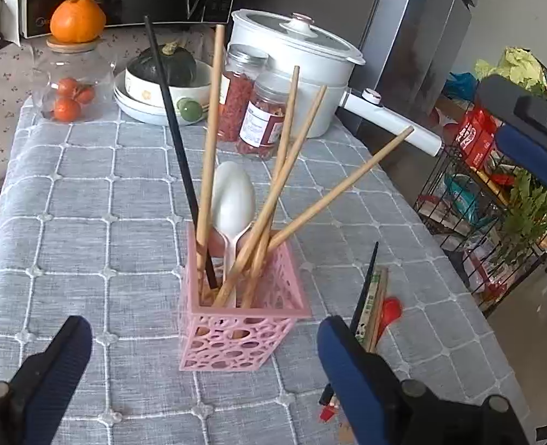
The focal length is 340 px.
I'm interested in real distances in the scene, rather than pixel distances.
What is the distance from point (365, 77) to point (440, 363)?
60.3 centimetres

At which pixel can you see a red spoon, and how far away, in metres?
(390,312), 0.355 metres

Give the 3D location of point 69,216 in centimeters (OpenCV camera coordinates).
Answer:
(-21.1, -0.7, 30.4)

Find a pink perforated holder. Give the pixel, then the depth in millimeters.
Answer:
(242, 326), 204 millimeters

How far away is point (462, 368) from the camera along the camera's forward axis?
325mm

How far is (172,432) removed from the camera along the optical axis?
0.20 m

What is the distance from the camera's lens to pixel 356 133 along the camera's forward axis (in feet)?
2.52

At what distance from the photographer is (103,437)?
0.585 ft

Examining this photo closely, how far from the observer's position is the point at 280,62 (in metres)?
0.46

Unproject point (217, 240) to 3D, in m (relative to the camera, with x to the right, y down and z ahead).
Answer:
(-0.040, 0.013, 0.237)

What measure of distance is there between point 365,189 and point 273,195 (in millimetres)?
337

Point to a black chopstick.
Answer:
(173,129)

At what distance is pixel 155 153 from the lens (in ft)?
1.39

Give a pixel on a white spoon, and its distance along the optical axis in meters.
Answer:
(231, 200), 0.223 meters

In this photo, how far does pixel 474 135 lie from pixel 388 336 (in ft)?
1.37

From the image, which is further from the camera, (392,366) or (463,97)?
(463,97)

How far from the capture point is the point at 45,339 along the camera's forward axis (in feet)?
0.69

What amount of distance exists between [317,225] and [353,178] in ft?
0.69

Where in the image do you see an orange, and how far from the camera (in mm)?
(66, 110), 403 mm

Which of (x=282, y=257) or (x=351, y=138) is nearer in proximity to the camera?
(x=282, y=257)

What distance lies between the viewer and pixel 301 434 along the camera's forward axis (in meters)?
0.23
